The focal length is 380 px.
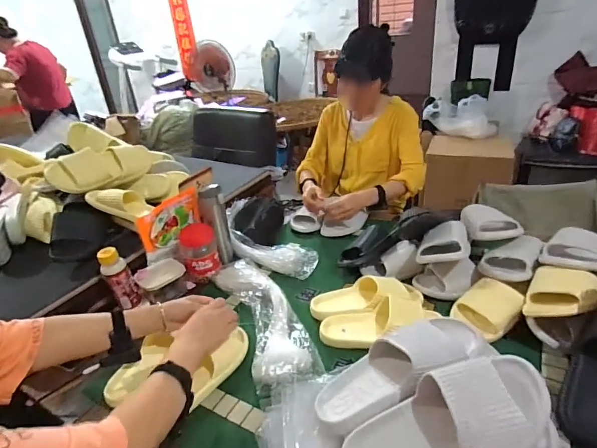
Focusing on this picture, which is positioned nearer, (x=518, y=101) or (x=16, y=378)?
(x=16, y=378)

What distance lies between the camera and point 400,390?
21.85 inches

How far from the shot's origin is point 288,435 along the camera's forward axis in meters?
0.57

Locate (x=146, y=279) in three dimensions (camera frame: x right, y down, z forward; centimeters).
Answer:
(-36.9, 13.4, 92.1)

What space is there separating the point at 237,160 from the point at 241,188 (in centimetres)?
51.7

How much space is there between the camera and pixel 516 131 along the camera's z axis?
2100 mm

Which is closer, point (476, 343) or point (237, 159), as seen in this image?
point (476, 343)

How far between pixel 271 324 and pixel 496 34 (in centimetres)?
201.1

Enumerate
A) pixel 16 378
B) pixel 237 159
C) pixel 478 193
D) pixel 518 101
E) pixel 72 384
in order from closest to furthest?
1. pixel 16 378
2. pixel 72 384
3. pixel 478 193
4. pixel 237 159
5. pixel 518 101

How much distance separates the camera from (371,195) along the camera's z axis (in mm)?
1133

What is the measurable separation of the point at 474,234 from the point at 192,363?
25.04 inches

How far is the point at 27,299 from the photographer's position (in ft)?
2.81

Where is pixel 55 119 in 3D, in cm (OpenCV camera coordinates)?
(-101.8, -43.9, 158.6)

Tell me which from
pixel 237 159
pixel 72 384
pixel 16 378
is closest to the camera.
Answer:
pixel 16 378

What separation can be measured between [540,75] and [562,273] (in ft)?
5.42

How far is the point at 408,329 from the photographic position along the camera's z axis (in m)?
0.61

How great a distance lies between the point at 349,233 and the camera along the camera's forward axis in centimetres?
110.8

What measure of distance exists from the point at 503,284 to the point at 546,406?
27.4 centimetres

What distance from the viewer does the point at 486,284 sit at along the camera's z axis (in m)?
0.75

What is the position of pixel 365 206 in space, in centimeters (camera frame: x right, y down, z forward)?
(20.3, -5.2, 114.1)

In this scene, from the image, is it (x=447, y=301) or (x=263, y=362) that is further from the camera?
(x=447, y=301)

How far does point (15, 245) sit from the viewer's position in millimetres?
956

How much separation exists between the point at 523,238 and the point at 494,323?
20.2 centimetres
